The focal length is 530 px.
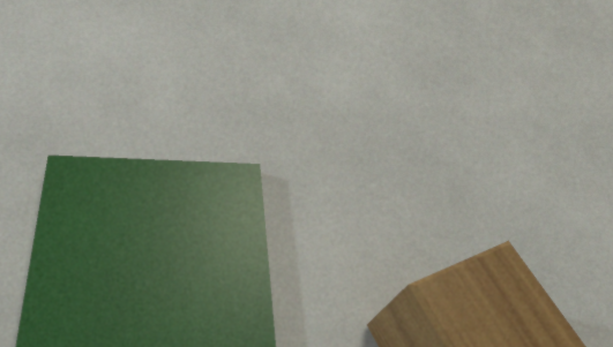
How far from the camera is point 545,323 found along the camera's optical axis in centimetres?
14.2

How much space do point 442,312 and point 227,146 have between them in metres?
0.098

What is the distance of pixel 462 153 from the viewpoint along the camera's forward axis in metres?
0.222

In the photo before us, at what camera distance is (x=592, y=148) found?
24.4 cm

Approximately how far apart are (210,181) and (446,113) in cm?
11.2

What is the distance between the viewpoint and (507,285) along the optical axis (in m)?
0.146

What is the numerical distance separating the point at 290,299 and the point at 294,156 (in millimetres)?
58

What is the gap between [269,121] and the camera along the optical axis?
0.679ft

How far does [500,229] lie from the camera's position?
0.204m

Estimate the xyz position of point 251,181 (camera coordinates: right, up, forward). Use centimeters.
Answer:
(-1.9, -0.3, 18.2)

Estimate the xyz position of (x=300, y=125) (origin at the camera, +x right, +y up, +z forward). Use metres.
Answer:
(-0.002, 0.019, 0.210)

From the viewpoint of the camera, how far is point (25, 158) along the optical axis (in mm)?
172

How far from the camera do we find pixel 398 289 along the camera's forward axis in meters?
0.178
